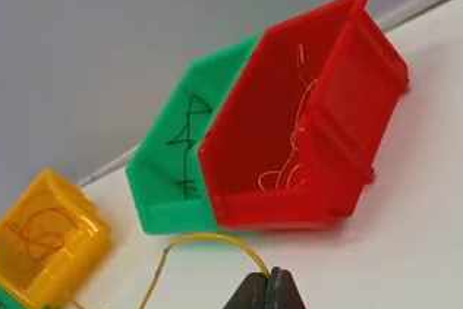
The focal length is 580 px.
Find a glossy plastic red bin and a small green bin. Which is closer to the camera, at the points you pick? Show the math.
Glossy plastic red bin: pixel (284, 131), depth ≈ 51.2 cm
Small green bin: pixel (164, 175), depth ≈ 56.6 cm
Depths: 51.2 < 56.6
Closer: glossy plastic red bin
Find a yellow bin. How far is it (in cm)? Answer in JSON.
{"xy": [50, 240], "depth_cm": 77.8}
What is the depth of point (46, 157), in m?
0.908
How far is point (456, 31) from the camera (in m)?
0.471
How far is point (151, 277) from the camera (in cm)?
56.0
